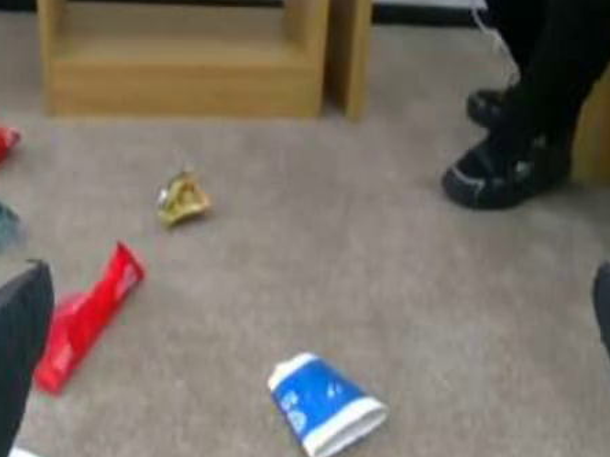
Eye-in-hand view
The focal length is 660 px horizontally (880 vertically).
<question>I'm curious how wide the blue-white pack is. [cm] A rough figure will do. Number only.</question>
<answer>9</answer>
